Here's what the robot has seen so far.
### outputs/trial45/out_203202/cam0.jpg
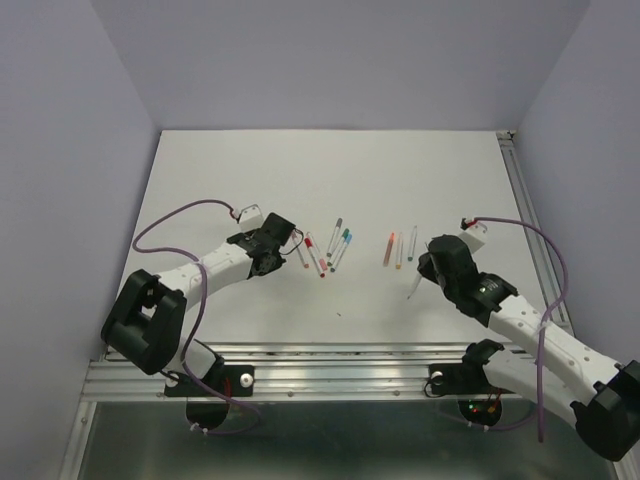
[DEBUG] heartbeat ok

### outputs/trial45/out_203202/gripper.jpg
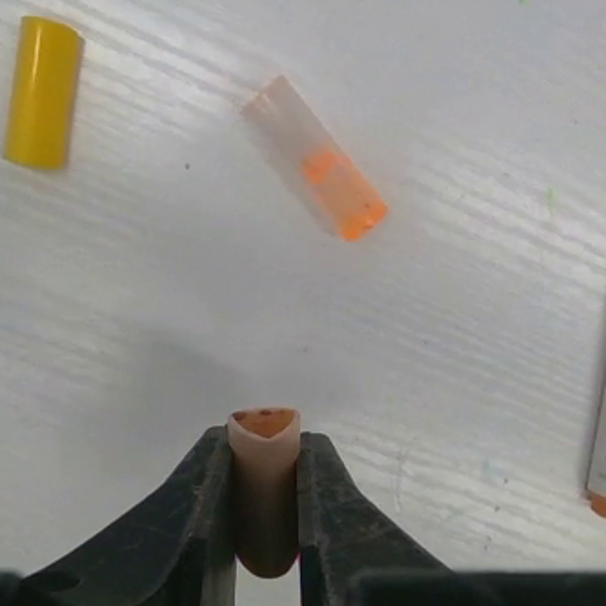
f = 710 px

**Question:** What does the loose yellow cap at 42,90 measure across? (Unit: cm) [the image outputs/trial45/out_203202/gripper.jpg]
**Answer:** Just about 1.3 cm.

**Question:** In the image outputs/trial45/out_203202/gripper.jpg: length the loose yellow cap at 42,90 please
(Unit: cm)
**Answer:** Estimated 3.1 cm.

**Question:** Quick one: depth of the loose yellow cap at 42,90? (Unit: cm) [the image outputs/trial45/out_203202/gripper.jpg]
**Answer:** The depth is 15.1 cm.

